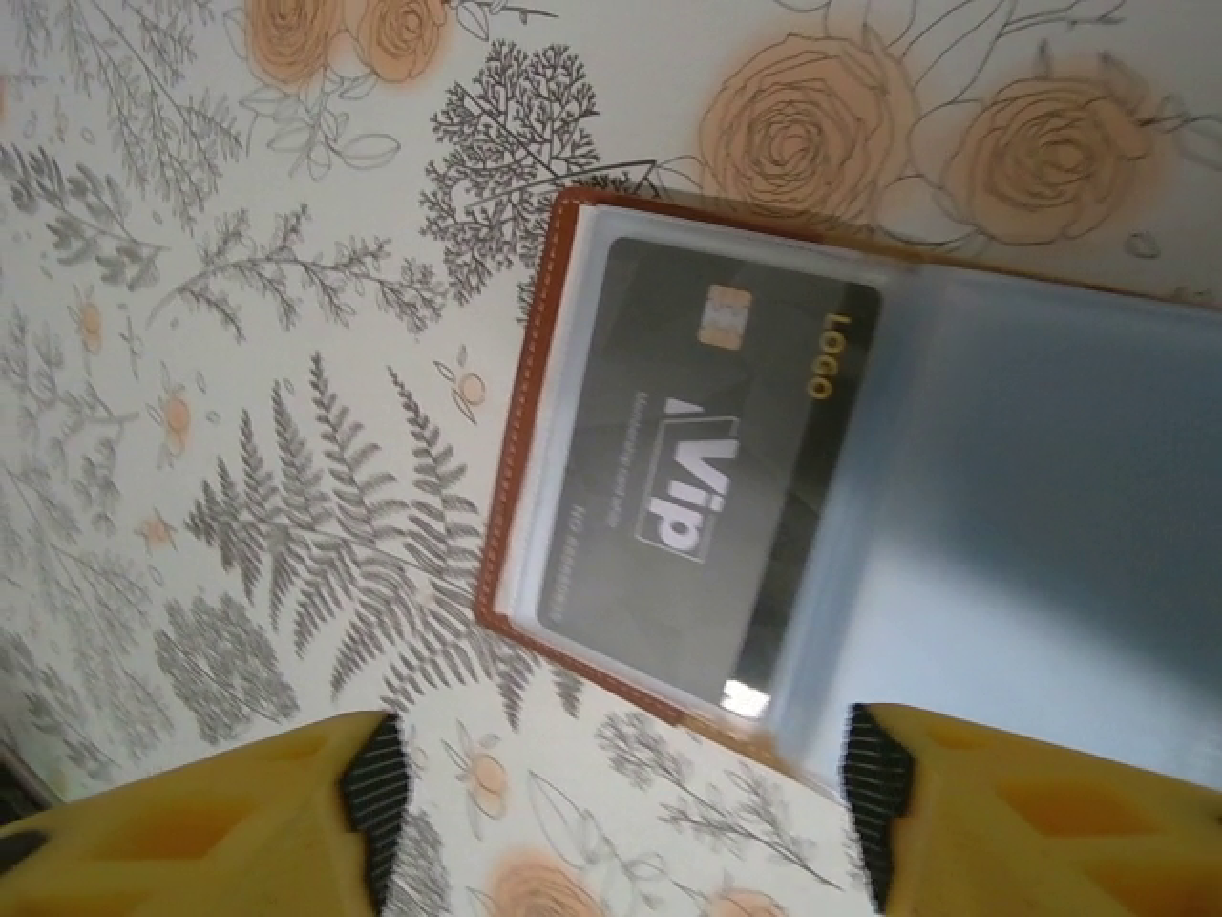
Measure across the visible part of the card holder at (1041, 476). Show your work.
True size ~ 9.6 cm
Edges: (828, 787), (932, 264)
Size in pixels = sqrt((932 - 828)**2 + (787 - 264)**2) = 533 px
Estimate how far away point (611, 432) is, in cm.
15.3
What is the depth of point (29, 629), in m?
0.31
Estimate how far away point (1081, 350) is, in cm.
11.1
